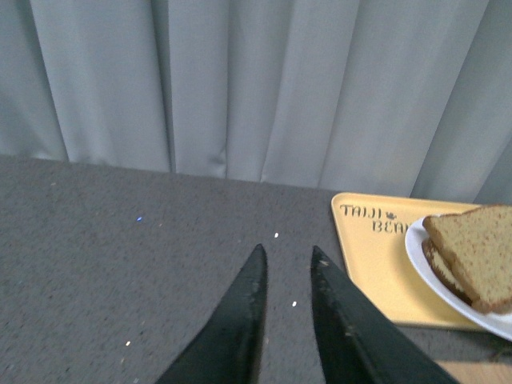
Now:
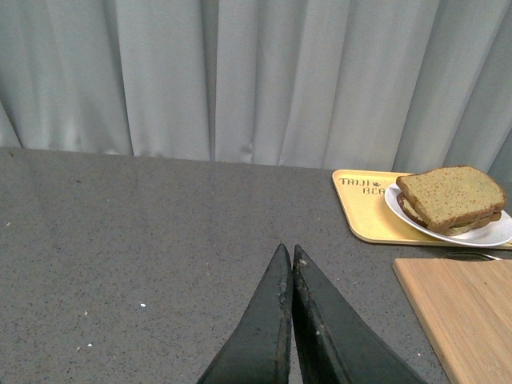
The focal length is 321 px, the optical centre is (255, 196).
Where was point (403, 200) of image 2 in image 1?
[433, 253]
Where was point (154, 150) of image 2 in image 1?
[95, 154]
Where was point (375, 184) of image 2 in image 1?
[389, 215]
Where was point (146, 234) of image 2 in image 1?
[39, 300]
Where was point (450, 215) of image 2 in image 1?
[509, 291]
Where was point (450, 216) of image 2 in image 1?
[510, 292]
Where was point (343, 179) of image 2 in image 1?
[346, 207]
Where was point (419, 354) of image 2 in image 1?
out of view
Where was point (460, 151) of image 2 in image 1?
[505, 173]
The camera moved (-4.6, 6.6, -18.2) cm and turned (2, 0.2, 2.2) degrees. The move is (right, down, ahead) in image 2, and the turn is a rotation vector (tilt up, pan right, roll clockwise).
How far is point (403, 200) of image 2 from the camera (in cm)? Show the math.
In image 1: (433, 253)
Lens distortion: small
With the camera's turn undone = (433, 253) rotated by (-2, -0.2, -2.2) degrees = (435, 258)
Parallax in y = 258 - 200 = 58 px
Pixels from centre = 258 - 196 = 62 px
Depth = (focal length × move down - pixels from centre × move ahead) / parallax = (321 × 6.6 - 62 × (-18.2)) / 58 = (2118.6 - (-1128.4)) / 58 = 3247 / 58 = 56.0 cm
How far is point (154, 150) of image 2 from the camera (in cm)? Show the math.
In image 1: (95, 154)
Lens distortion: small
With the camera's turn undone = (95, 154) rotated by (-2, -0.2, -2.2) degrees = (93, 171)
Parallax in x = 93 - 154 = -61 px
Pixels from centre = 93 - 255 = -162 px
Depth = (focal length × move right - pixels from centre × move ahead) / parallax = (321 × (-4.6) - (-162) × (-18.2)) / (-61) = (-1476.6 - 2948.4) / (-61) = -4425 / (-61) = 72.5 cm
